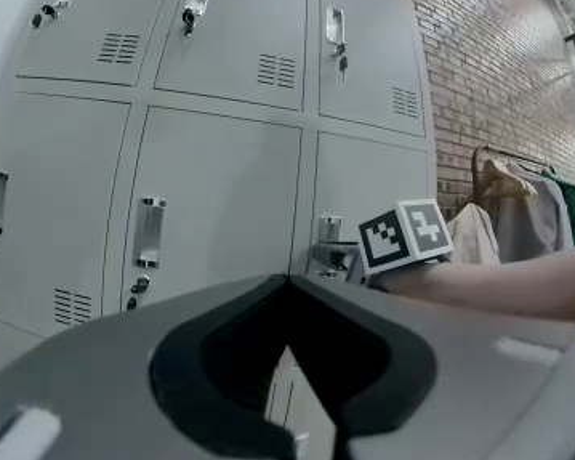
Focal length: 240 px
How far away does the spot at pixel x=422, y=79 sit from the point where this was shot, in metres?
0.471 m.
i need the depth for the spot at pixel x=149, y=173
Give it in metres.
0.340 m.
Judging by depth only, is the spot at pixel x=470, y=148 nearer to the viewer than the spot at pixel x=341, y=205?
No.
